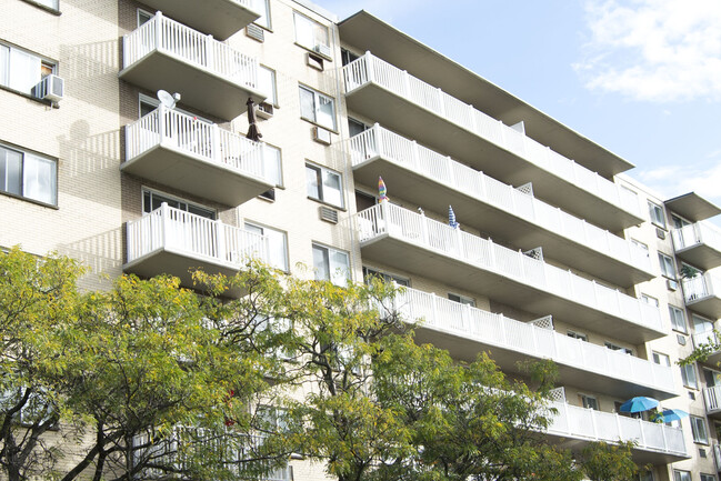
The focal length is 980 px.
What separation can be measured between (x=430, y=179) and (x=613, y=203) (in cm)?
1426

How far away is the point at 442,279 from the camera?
3446cm

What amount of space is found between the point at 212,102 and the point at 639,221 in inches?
1038

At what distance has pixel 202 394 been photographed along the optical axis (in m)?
15.0

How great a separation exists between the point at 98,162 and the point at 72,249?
2.73 metres

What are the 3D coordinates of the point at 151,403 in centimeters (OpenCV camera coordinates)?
(-330, 258, 1522)

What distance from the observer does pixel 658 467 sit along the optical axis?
42.4 meters

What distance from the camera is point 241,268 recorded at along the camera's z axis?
24954 mm

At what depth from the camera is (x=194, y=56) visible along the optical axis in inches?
1050

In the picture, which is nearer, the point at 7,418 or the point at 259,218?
the point at 7,418

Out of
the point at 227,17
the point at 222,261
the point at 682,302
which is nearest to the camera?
the point at 222,261

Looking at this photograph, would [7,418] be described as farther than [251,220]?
No

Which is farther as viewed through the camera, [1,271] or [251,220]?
[251,220]

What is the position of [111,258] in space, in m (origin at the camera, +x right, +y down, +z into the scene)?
(-6.07, 0.43, 23.59)

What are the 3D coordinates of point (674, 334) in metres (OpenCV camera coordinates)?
(15.29, 4.64, 48.88)

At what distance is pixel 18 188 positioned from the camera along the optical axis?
73.1 feet

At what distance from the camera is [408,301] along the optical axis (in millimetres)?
30174

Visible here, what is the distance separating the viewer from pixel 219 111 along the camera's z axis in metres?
28.5

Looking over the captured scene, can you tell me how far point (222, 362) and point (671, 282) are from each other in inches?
1538

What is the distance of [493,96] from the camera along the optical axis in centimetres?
4143

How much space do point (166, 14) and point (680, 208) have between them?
34.9 meters

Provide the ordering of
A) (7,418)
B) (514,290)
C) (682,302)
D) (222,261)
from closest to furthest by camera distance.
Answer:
(7,418)
(222,261)
(514,290)
(682,302)

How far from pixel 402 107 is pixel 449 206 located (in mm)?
3953
